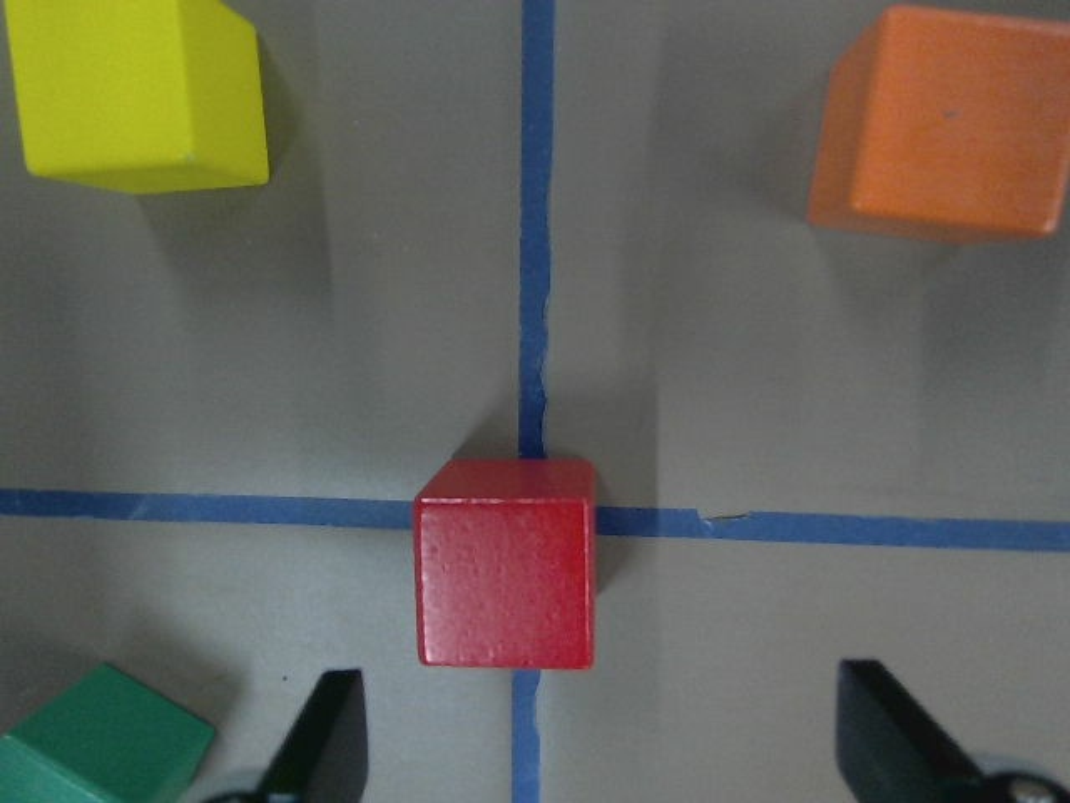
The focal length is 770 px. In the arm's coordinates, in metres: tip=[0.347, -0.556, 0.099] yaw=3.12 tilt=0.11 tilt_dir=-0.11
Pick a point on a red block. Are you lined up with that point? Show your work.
Red block: at (504, 527)
Going straight down, the gripper lands at: (608, 553)
Error right in the picture: about -0.026 m
Error up in the picture: about 0.020 m
Picture right, in the arm's axes = (cos(yaw), sin(yaw)) = (cos(3.12), sin(3.12)) = (-1.000, 0.022)
Picture up, in the arm's axes = (-sin(yaw), cos(yaw)) = (-0.022, -1.000)
Move = error right * picture right + error up * picture up = -0.026 * (-1.000, 0.022) + 0.020 * (-0.022, -1.000) = (0.026, -0.021) m
Goal = tip + move = (0.347, -0.556) + (0.026, -0.021) = (0.373, -0.577) m
Length of the move = sqrt(0.026^2 + (-0.021)^2) = 0.033 m
Lined up (within 0.02 m)? 0.033 >= 0.02, so no
